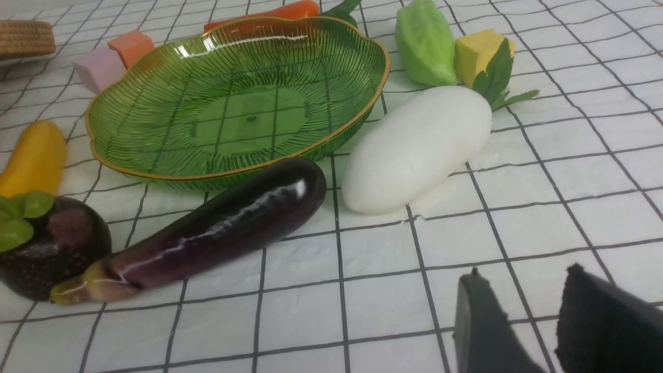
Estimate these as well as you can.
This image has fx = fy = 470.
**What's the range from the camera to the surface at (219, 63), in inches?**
Roughly 19 in.

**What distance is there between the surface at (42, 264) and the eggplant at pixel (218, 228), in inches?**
It comes to 4 in.

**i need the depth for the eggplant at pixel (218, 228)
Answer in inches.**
11 in, roughly.

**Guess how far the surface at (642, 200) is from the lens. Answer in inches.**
Close to 11 in.

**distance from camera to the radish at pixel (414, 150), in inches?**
Roughly 12 in from the viewpoint.

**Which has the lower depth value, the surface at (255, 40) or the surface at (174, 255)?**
The surface at (174, 255) is closer to the camera.

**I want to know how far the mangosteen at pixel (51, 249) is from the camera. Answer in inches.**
10 in.

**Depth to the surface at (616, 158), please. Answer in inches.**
The depth is 12 in.

